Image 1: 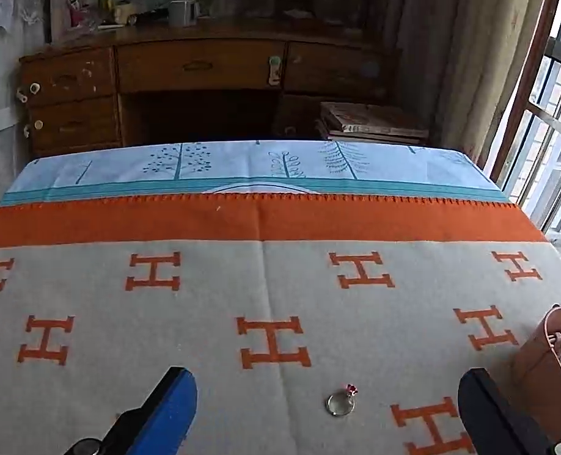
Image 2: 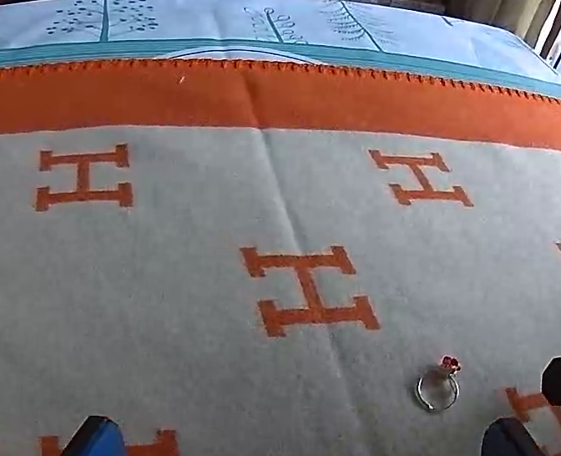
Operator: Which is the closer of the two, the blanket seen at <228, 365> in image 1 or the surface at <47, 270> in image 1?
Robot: The blanket seen at <228, 365> in image 1.
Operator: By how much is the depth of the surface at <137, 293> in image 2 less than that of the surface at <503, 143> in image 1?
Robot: 70.6 centimetres.
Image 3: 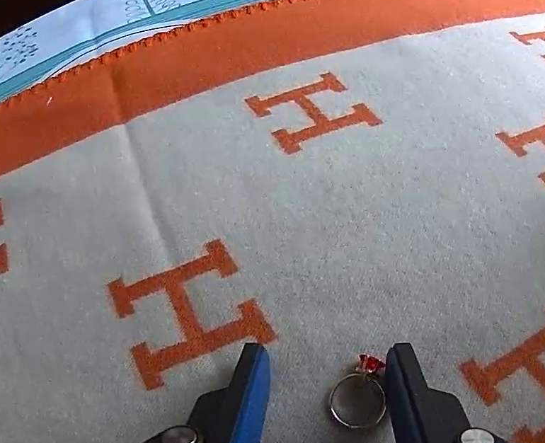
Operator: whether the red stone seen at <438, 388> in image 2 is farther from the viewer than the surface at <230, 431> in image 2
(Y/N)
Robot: Y.
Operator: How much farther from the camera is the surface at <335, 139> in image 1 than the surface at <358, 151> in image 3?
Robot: 71.0 centimetres.
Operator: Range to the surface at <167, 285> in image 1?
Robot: 28.4 centimetres.
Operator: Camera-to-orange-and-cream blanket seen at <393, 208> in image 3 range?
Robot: 15.6 centimetres.
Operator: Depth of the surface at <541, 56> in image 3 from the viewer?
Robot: 21.3 centimetres.
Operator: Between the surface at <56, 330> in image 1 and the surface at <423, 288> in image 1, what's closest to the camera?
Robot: The surface at <56, 330> in image 1.
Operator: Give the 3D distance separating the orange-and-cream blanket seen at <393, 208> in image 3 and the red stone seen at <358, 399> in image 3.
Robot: 7.2 centimetres.
